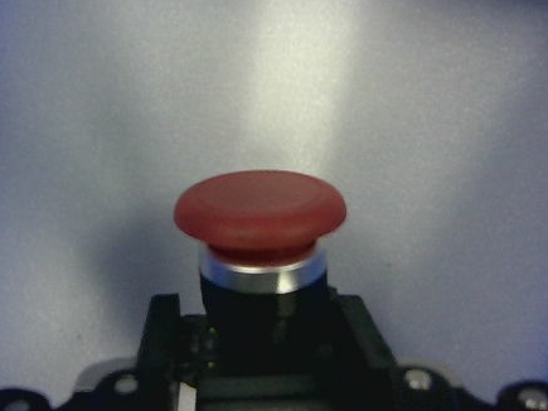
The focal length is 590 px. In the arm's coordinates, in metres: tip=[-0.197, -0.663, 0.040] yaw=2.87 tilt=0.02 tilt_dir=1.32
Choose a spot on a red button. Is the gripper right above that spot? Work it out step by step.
Red button: pixel (258, 217)
Going straight down, the gripper lands at: (253, 311)
Offset right in the picture ≈ 0.000 m
Offset up in the picture ≈ 0.041 m
Picture right, in the arm's axes = (cos(yaw), sin(yaw)) = (cos(2.87), sin(2.87)) = (-0.963, 0.268)
Picture up, in the arm's axes = (-sin(yaw), cos(yaw)) = (-0.268, -0.963)
Move = offset right · picture right + offset up · picture up = 0.000 · (-0.963, 0.268) + 0.041 · (-0.268, -0.963) = (-0.011, -0.039) m
Goal = tip + move = (-0.197, -0.663) + (-0.011, -0.039) = (-0.208, -0.702) m
Length of the move = √((-0.011)² + (-0.039)²) = 0.041 m
Lined up (within 0.02 m)? 0.041 ≥ 0.02, so no
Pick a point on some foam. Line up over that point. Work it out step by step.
Foam: pixel (164, 57)
Going straight down, the gripper lands at: (253, 311)
Offset right in the picture ≈ -0.023 m
Offset up in the picture ≈ 0.075 m
Picture right, in the arm's axes = (cos(yaw), sin(yaw)) = (cos(2.87), sin(2.87)) = (-0.963, 0.268)
Picture up, in the arm's axes = (-sin(yaw), cos(yaw)) = (-0.268, -0.963)
Move = offset right · picture right + offset up · picture up = -0.023 · (-0.963, 0.268) + 0.075 · (-0.268, -0.963) = (0.002, -0.078) m
Goal = tip + move = (-0.197, -0.663) + (0.002, -0.078) = (-0.195, -0.741) m
Length of the move = √(0.002² + (-0.078)²) = 0.078 m
Lined up before the move (within 0.02 m)? 0.078 ≥ 0.02, so no
